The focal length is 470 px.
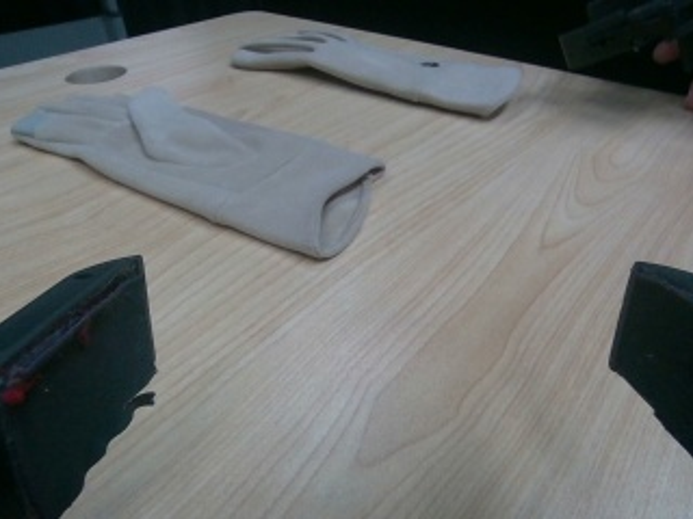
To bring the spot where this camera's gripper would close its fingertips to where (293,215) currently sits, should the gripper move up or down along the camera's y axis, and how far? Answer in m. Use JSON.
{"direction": "up", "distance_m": 0.029}

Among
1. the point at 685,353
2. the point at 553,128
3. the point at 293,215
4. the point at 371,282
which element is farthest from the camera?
the point at 553,128

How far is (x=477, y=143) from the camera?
11.33 inches

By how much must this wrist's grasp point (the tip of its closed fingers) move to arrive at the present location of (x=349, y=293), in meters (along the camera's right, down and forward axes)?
(-0.006, 0.006, 0.073)

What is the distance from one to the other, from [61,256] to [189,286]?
0.215 ft

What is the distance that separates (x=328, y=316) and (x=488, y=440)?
69 millimetres

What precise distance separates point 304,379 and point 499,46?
446mm

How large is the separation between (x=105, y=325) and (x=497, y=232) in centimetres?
18.2

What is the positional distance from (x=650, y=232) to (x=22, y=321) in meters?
0.241

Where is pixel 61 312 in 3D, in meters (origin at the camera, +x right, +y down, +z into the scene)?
(-0.041, 0.008, 0.066)

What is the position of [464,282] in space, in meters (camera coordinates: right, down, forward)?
(0.048, 0.009, 0.191)

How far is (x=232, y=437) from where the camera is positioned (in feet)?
0.451

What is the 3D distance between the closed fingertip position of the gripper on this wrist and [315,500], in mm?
59

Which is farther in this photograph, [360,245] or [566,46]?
[566,46]

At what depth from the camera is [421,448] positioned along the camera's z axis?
0.135m

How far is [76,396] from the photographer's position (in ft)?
0.217

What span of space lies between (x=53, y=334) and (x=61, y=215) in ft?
0.651

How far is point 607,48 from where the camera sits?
0.968 ft

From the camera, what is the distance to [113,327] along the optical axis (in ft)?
0.246

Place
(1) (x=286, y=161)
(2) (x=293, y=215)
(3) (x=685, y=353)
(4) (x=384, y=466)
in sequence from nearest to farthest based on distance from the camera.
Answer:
(3) (x=685, y=353), (4) (x=384, y=466), (2) (x=293, y=215), (1) (x=286, y=161)

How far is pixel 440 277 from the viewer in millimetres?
194

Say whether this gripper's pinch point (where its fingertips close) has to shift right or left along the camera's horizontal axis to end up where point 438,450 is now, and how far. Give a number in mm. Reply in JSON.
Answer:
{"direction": "right", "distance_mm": 19}

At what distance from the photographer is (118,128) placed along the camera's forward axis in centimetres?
30.7

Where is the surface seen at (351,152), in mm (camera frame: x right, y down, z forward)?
(3, -63, 277)

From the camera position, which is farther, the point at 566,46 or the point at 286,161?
the point at 566,46

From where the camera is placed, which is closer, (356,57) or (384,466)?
(384,466)

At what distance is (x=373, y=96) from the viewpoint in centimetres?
35.0
